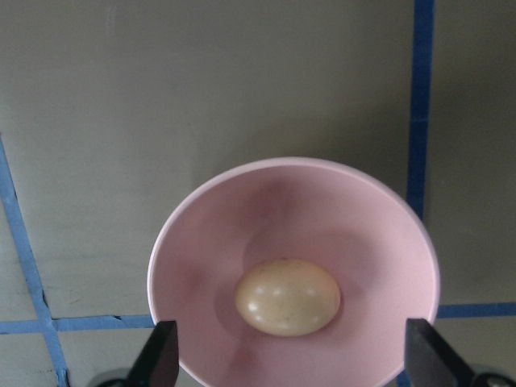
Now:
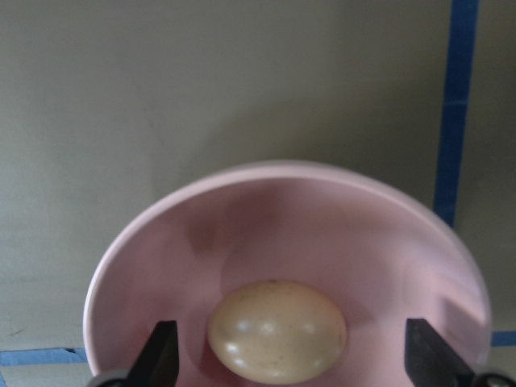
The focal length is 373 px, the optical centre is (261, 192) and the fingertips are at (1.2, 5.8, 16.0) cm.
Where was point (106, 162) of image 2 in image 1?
[158, 163]
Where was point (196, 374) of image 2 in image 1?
[222, 331]
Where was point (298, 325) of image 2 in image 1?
[304, 290]
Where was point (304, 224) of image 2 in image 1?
[308, 211]
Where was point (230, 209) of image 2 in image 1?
[253, 194]
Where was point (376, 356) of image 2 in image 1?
[363, 317]
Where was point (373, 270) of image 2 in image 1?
[360, 248]
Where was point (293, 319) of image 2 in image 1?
[300, 286]
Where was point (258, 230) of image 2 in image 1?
[274, 216]
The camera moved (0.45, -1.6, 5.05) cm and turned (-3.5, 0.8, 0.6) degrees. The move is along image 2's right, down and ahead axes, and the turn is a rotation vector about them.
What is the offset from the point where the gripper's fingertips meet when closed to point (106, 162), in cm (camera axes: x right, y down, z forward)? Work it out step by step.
In image 1: (158, 163)
Lens distortion: small
With the camera's turn undone = (158, 163) rotated by (3.5, -0.8, -0.6) degrees = (151, 141)
Shift in x = 151 - 106 = 45 px
Pixels from centre = 151 - 261 = -110 px
Depth = (focal length · move right - pixels from centre · move ahead) / shift = (373 · 0.45 - (-110) · 5.05) / 45 = (167.85 - (-555.5)) / 45 = 723.35 / 45 = 16.1 cm
Right of the camera = (x - centre x) · depth / focal length = (106 - 261) · 16.1 / 373 = -6.7 cm
Down from the camera = (y - centre y) · depth / focal length = (162 - 192) · 16.1 / 373 = -1.3 cm
From the fingertips = (right, down, depth) - fingertips = (-6.7, -1.3, 16.1) - (1.2, 5.8, 16.0) = (-7.9, -7.1, 0.1) cm
Would the fingertips close on that exact spot? no
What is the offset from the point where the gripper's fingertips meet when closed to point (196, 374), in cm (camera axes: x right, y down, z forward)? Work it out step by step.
In image 1: (222, 331)
Lens distortion: small
With the camera's turn undone = (222, 331) rotated by (3.5, -0.8, -0.6) degrees = (219, 306)
Shift in y = 306 - 374 = -68 px
Pixels from centre = 306 - 192 = 114 px
Depth = (focal length · move down - pixels from centre · move ahead) / shift = (373 · (-1.6) - 114 · 5.05) / (-68) = (-596.8 - 575.7) / (-68) = -1172.5 / (-68) = 17.2 cm
Right of the camera = (x - centre x) · depth / focal length = (196 - 261) · 17.2 / 373 = -3.0 cm
Down from the camera = (y - centre y) · depth / focal length = (374 - 192) · 17.2 / 373 = 8.4 cm
From the fingertips = (right, down, depth) - fingertips = (-3.0, 8.4, 17.2) - (1.2, 5.8, 16.0) = (-4.2, 2.6, 1.2) cm
Would the fingertips close on that exact spot? no
